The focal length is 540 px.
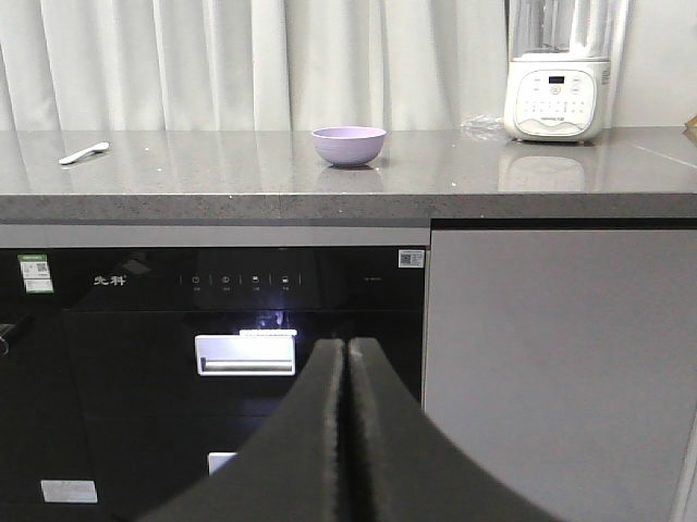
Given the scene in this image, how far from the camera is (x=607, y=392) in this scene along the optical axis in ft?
2.896

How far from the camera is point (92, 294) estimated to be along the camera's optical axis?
870 mm

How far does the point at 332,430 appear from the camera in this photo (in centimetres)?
8.2

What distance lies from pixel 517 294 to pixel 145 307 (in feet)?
1.946

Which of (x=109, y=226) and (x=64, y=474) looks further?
(x=64, y=474)

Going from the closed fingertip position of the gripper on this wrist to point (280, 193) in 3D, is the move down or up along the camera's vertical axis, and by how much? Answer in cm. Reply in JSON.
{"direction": "up", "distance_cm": 10.6}

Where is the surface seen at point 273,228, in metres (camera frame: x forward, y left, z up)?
(0.823, 0.111, 0.023)

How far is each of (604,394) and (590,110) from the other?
55.3cm

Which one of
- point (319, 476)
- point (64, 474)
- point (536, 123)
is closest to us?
point (319, 476)

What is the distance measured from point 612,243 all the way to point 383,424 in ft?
2.713

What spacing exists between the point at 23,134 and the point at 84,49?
260mm

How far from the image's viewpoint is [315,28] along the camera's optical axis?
134.1cm

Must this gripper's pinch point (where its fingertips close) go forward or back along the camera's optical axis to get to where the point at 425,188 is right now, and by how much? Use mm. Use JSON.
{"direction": "forward", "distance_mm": 695}

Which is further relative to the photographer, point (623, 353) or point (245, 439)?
point (245, 439)

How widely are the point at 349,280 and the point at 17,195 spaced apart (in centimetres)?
50.9

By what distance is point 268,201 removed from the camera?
0.794 meters

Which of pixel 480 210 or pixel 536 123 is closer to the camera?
pixel 480 210

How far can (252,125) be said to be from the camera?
1.409m

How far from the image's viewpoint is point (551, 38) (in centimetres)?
118.3

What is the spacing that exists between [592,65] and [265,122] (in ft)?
2.517

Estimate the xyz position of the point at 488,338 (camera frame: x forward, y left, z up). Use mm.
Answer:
(873, -229, -153)

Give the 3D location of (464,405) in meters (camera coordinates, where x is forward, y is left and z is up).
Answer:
(0.920, -0.200, -0.274)

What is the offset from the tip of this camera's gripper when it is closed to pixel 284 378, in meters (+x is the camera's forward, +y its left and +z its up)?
(0.797, 0.105, -0.200)

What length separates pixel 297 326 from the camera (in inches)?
34.76

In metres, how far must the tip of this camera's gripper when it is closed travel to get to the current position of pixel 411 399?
0.033

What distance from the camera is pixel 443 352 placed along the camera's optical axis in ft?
2.907

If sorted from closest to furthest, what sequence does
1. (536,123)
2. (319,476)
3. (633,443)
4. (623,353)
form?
(319,476), (623,353), (633,443), (536,123)
